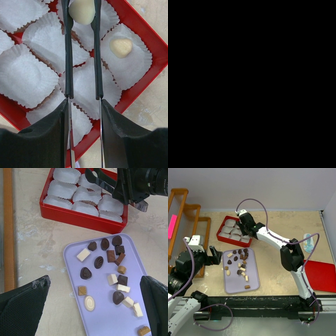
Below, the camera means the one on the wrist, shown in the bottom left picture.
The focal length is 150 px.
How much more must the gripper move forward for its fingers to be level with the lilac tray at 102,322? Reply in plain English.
Moving straight along its axis, the tool tip reaches the level of the lilac tray at 102,322 after 1.8 in.
